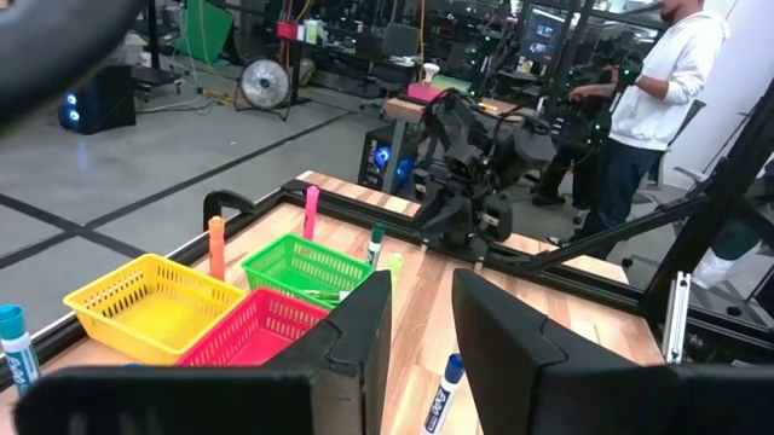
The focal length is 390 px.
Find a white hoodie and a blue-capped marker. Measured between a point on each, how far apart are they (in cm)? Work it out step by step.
White hoodie: at (648, 116), depth ≈ 176.4 cm
Blue-capped marker: at (450, 373), depth ≈ 35.4 cm
Offset in the image plane ≈ 128.2 cm
Depth offset = 176.4 − 35.4 = 141.0 cm
Distance = √(offset in the image plane² + depth offset²) = √(128.2² + 141.0²) = 190.6 cm
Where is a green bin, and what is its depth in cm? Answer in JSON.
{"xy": [294, 266], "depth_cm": 61.4}
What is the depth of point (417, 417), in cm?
43.3
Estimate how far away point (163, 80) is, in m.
3.694
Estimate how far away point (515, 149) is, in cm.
54.9
